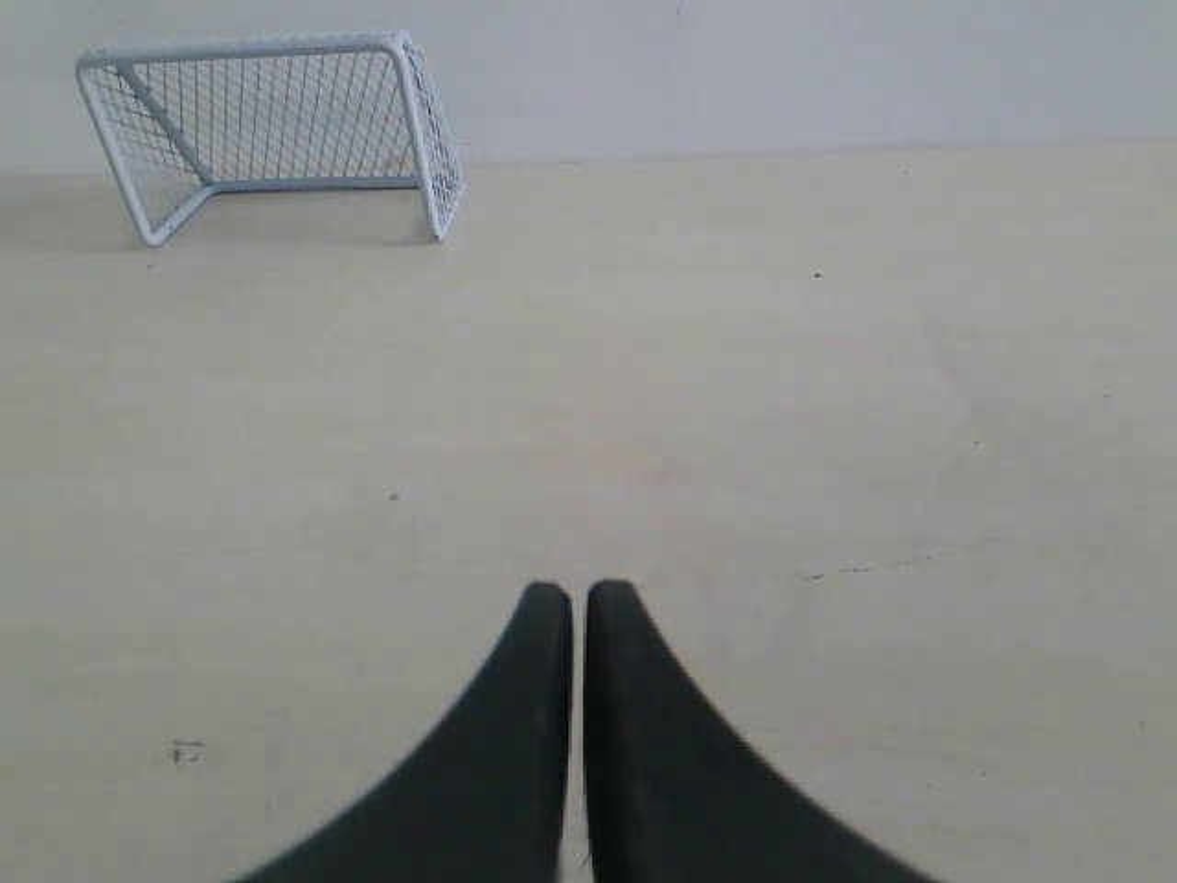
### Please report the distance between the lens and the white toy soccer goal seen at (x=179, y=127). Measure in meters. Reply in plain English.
0.643 m.

